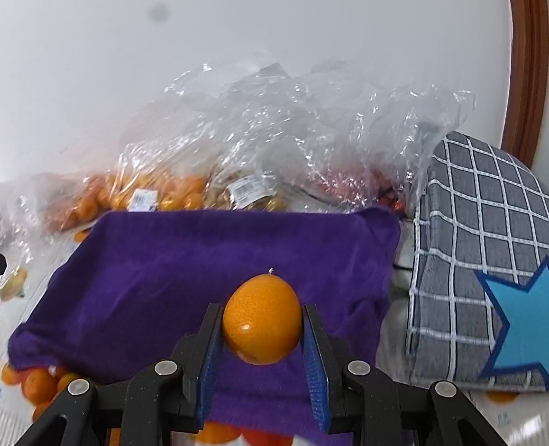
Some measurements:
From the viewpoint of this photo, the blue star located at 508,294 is 0.206 m away.
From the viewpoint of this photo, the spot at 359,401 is 0.064 m away.
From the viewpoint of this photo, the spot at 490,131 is 0.419 m away.
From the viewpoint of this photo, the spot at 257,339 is 0.099 m away.
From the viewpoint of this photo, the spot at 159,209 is 0.375 m away.
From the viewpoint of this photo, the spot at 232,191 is 0.362 m away.
